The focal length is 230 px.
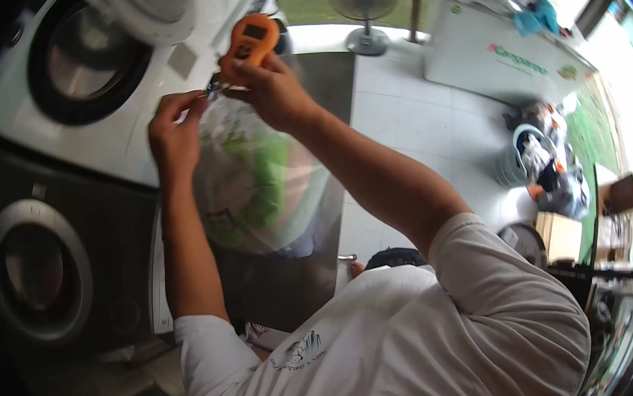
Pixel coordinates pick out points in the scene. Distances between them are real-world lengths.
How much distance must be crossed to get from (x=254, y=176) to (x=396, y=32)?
1.969 meters

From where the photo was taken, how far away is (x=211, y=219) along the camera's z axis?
1.329ft

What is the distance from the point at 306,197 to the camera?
0.460 metres

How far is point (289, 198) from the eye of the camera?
1.381ft

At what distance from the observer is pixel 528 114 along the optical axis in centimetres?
103.9

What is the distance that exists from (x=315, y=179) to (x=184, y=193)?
27.0cm

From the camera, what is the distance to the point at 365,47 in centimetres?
158.0

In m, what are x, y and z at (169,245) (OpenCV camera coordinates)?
(-0.203, 0.065, 0.269)

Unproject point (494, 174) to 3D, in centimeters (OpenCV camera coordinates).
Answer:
(118.7, -15.5, 121.7)

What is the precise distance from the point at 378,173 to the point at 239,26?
27.6 centimetres

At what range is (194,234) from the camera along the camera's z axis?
0.290m

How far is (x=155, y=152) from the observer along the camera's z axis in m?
0.238

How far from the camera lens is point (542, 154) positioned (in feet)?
2.697

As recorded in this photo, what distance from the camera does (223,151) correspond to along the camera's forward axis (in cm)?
38.4

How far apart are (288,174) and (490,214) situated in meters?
1.492

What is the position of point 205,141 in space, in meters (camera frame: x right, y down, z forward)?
(-0.218, -0.109, 0.409)

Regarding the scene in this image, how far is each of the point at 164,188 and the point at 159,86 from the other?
1.858 feet
